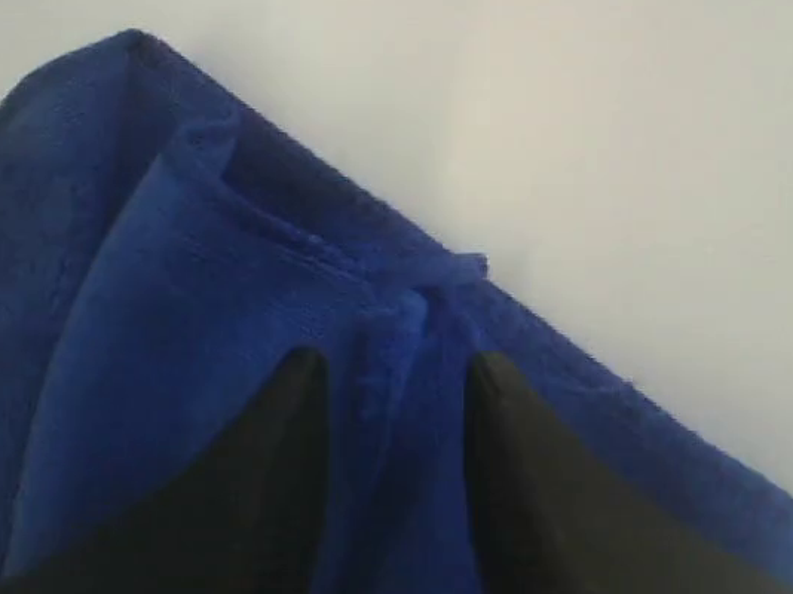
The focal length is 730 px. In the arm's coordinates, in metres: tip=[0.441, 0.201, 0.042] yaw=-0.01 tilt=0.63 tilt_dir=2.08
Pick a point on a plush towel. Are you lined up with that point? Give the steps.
Plush towel: at (132, 244)
Where the gripper would land if lowered straight down: (416, 401)
Error right in the image ≈ -0.051 m
Error up in the image ≈ 0.028 m
Image right, in the arm's axes = (cos(yaw), sin(yaw)) = (cos(-0.01), sin(-0.01)) = (1.000, -0.010)
Image up, in the arm's axes = (-sin(yaw), cos(yaw)) = (0.010, 1.000)
Move = error right · image right + error up · image up = -0.051 · (1.000, -0.010) + 0.028 · (0.010, 1.000) = (-0.051, 0.029) m
New position = tip + move = (0.441, 0.201) + (-0.051, 0.029) = (0.390, 0.230) m
Length of the move = √((-0.051)² + 0.029²) = 0.059 m
Lined up (within 0.02 m)? 0.059 ≥ 0.02, so no
